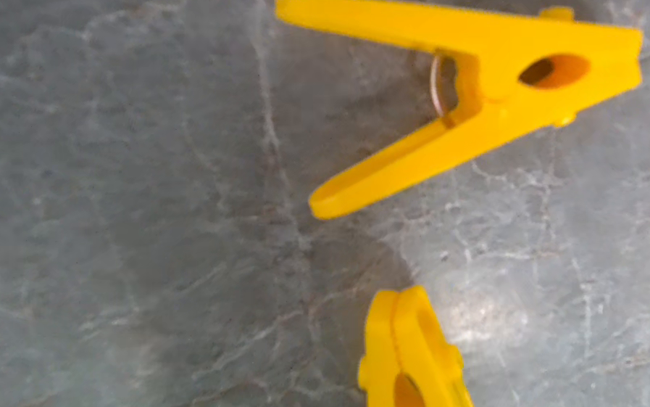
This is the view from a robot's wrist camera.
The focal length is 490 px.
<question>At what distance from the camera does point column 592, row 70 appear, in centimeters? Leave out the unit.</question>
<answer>6.8</answer>
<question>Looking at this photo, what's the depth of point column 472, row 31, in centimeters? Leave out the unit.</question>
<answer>6.6</answer>
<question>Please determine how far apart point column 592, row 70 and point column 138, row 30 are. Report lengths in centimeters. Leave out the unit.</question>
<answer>6.7</answer>
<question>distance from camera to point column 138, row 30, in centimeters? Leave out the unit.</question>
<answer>7.5</answer>
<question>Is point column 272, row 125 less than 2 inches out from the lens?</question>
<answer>No</answer>
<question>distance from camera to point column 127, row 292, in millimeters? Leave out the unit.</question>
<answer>84</answer>
